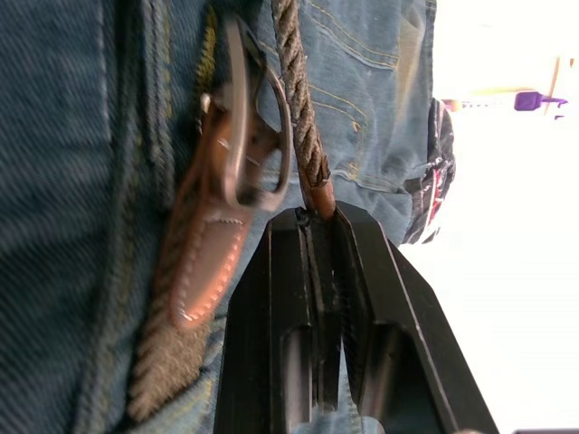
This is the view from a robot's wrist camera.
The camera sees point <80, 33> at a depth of 7.8 cm.
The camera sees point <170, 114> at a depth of 9.5 cm.
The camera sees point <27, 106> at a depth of 7.2 cm.
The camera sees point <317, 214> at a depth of 8.3 cm.
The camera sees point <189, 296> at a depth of 9.7 cm.
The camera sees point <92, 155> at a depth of 8.3 cm.
